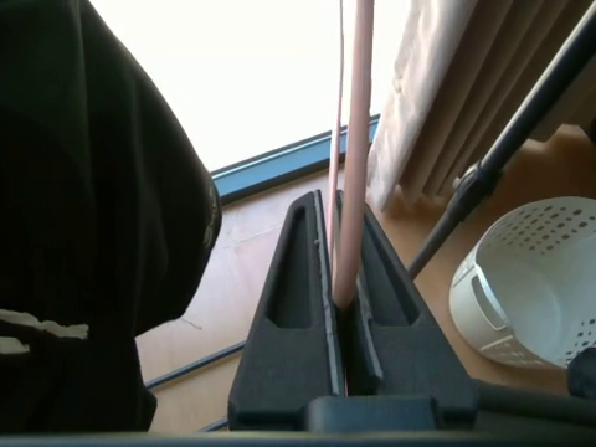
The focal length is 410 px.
Q1. is the spot at pixel (313, 149) further away than 700 mm from cam
Answer yes or no.
A1. Yes

Q2. Determine the additional camera distance of the spot at pixel (178, 363) over the spot at pixel (590, 333). (Unit: mm) Number only.
A2. 159

Q3. From the spot at pixel (313, 149), how far is the spot at pixel (225, 383) (mm)? Number only.
A3. 767

Q4. Am I right that the spot at pixel (185, 347) is closer to the camera than the spot at pixel (256, 184), or not? Answer yes or no.
A4. Yes

Q5. The spot at pixel (488, 215) is how far from the camera (mm)? Number only.
A5. 1245

Q6. Check whether the distance from the camera to the spot at pixel (225, 383) exceeds 1900 mm. Answer yes or no.
A6. No

